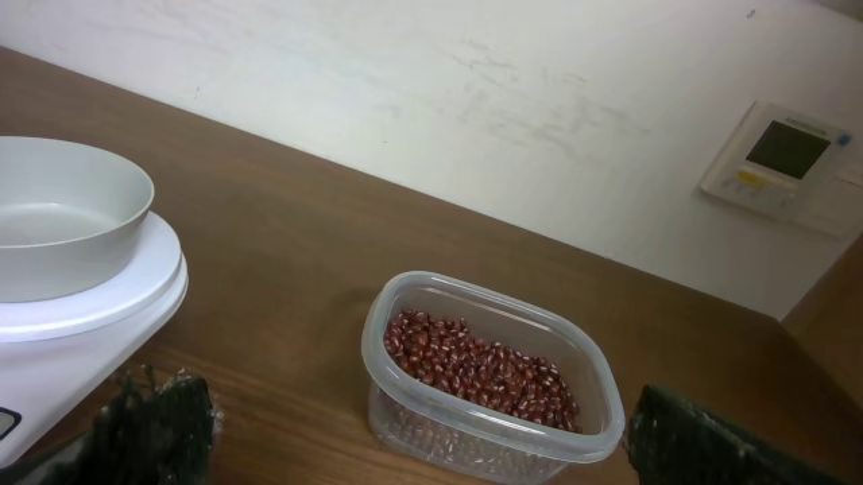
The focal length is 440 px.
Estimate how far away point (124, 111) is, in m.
0.542
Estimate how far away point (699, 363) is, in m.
0.481
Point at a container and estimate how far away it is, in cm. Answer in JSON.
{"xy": [76, 193], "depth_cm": 29.3}
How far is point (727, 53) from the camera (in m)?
0.509
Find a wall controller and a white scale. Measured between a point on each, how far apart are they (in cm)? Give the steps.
Wall controller: at (786, 169), depth ≈ 55.3 cm
White scale: at (70, 336), depth ≈ 23.9 cm
Gap in the image plane ≈ 67.1 cm
Depth gap = 55.3 − 23.9 = 31.4 cm
Straight-line distance = √(gap in the image plane² + depth gap²) = √(67.1² + 31.4²) = 74.1 cm
